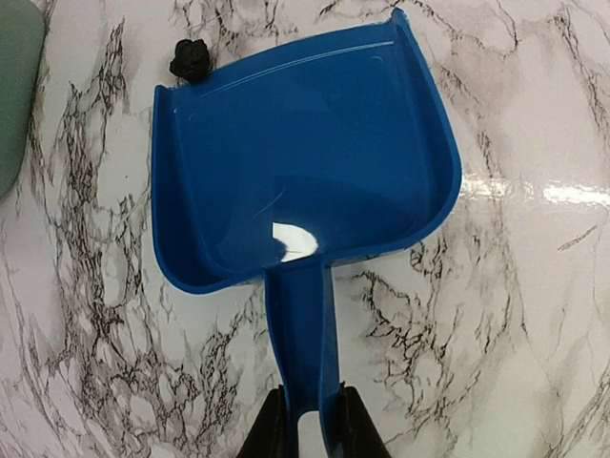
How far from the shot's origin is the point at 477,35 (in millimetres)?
122

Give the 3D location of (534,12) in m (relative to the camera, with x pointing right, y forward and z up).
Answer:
(0.119, 0.114, 0.118)

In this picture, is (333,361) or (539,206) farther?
(539,206)

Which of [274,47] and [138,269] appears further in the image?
[138,269]

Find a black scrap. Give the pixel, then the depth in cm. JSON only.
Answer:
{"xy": [189, 59], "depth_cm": 13.4}

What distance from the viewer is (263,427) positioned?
0.226ft

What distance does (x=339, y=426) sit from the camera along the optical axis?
69 millimetres

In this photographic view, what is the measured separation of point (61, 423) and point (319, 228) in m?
0.288

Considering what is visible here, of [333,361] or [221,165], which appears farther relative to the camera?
[221,165]

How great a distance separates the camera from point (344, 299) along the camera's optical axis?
0.142m

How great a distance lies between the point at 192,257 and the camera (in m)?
0.126

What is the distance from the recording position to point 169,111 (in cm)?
14.0

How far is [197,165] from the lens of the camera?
138 mm

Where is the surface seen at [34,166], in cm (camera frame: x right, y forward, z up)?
(-20.5, 17.4, 5.1)

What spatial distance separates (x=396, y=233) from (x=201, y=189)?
86 mm

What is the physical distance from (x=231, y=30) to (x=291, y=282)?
0.134 metres

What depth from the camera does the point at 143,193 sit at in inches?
6.15

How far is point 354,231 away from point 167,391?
5.68 inches
